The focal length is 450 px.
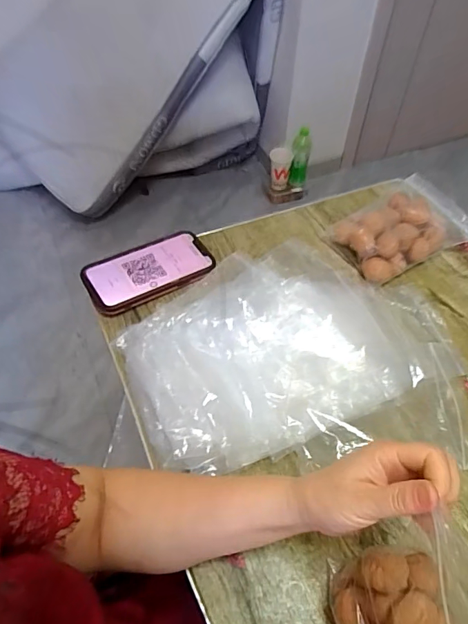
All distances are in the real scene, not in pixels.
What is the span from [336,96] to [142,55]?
61.4cm

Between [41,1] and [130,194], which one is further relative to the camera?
[130,194]

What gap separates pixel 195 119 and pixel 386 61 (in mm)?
803

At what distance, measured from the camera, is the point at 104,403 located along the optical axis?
1.117 m

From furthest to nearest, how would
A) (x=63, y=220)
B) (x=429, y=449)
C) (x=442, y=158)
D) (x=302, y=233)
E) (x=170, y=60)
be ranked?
1. (x=442, y=158)
2. (x=63, y=220)
3. (x=170, y=60)
4. (x=302, y=233)
5. (x=429, y=449)

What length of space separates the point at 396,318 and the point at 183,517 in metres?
0.341

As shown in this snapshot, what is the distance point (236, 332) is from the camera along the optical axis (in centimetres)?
49.1

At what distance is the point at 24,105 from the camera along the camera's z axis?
58.00 inches

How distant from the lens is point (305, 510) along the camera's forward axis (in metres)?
0.321

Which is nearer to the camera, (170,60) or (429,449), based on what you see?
(429,449)

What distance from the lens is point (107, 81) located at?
147.3 cm

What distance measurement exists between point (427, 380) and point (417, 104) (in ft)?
5.513

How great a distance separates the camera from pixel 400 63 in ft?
5.643

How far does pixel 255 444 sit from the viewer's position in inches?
16.88

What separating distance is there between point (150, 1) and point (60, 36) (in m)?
0.280

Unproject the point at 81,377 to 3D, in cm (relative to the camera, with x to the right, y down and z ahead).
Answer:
(-38.6, 17.0, 115.1)

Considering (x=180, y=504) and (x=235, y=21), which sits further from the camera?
(x=235, y=21)

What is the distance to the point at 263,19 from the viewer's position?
142.0 cm

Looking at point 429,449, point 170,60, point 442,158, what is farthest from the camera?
point 442,158

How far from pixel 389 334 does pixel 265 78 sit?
1.303 m

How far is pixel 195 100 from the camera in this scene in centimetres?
138.6

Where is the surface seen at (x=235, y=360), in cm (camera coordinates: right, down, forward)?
(0.2, 5.1, 46.4)

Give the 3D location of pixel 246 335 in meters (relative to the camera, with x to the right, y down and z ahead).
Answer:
(0.014, 0.027, 0.491)
